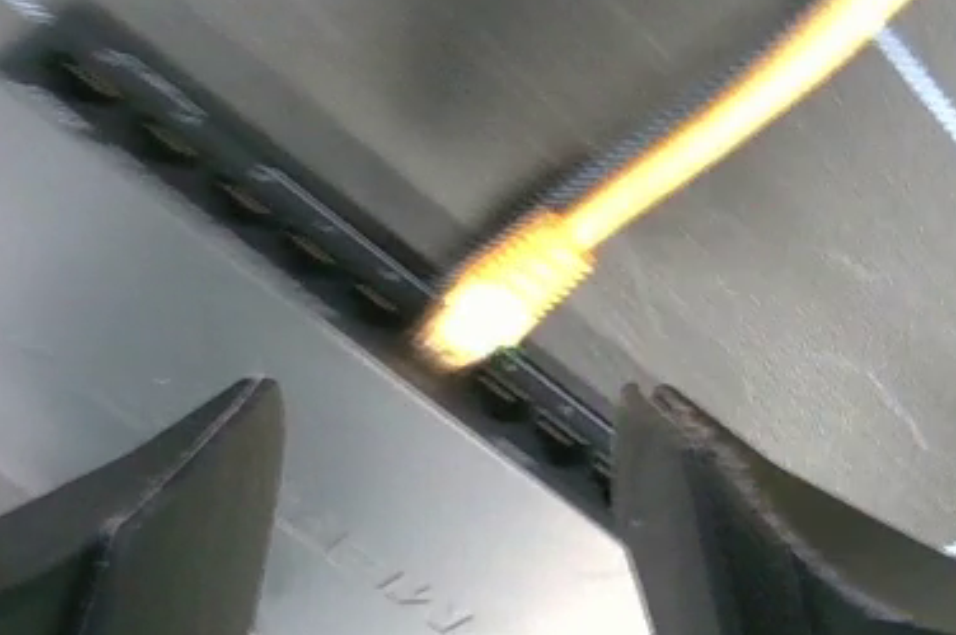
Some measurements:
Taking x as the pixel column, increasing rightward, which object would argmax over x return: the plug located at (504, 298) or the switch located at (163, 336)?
the plug
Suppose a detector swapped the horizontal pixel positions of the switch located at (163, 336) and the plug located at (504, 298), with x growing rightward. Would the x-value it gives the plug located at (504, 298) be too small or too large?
too small
